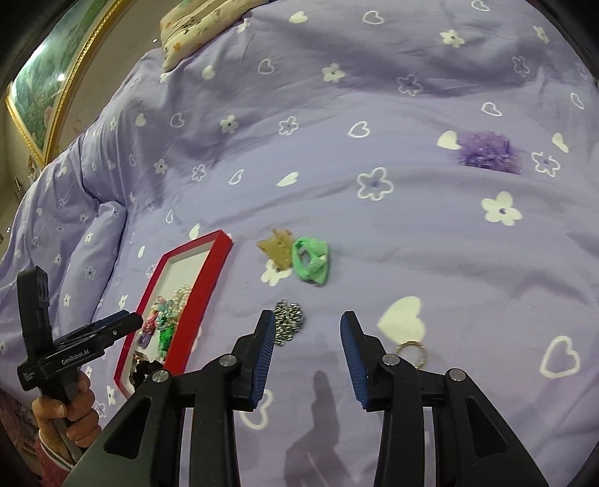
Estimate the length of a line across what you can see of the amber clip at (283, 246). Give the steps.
True size ≈ 3.4 cm
Endpoints: (270, 259), (294, 237)
Size in pixels = √((294 − 270)² + (259 − 237)²) = 33 px
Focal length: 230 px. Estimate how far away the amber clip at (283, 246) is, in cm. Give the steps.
Depth = focal length × true size ÷ size in pixels = 230 × 3.4 ÷ 33 = 23.7 cm
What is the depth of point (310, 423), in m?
0.14
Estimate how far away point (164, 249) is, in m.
0.47
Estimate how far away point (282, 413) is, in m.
0.15
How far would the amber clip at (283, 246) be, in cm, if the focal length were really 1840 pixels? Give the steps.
Depth = focal length × true size ÷ size in pixels = 1840 × 3.4 ÷ 33 = 189.6 cm
